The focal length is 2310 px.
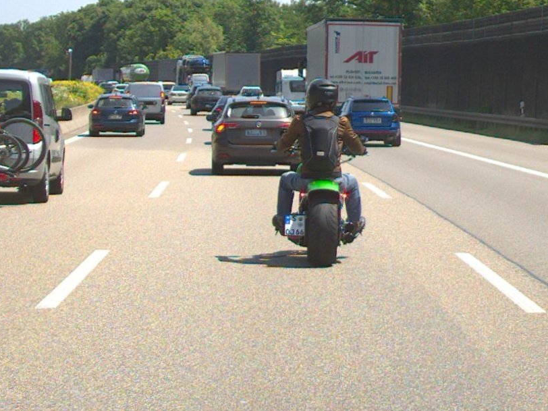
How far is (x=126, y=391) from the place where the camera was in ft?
39.4

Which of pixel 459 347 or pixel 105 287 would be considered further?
pixel 105 287

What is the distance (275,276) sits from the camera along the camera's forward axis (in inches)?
769

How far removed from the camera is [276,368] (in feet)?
43.2

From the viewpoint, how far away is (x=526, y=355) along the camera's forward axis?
1386cm

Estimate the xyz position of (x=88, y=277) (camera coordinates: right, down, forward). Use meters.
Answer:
(-1.53, 0.59, 19.14)

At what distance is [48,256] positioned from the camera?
861 inches

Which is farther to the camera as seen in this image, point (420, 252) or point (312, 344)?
point (420, 252)

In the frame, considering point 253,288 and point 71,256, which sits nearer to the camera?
point 253,288

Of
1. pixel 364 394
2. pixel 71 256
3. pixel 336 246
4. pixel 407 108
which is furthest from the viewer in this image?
pixel 407 108

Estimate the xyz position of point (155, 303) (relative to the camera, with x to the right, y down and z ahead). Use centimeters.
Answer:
(-87, 72, 1705)

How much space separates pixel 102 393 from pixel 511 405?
2111 mm

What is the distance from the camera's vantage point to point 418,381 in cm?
1269

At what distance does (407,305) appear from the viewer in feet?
56.4

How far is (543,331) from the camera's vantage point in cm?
1537

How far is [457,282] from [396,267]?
134cm

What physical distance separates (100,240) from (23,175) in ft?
19.4

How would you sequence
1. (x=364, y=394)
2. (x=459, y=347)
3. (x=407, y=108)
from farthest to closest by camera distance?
(x=407, y=108) → (x=459, y=347) → (x=364, y=394)

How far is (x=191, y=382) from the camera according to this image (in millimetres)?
12448

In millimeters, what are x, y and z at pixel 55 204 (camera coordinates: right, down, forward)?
(-2910, -17, 30851)

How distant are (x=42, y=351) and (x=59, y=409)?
2538mm

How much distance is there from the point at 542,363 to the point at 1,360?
10.3ft

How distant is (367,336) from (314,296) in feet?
9.38
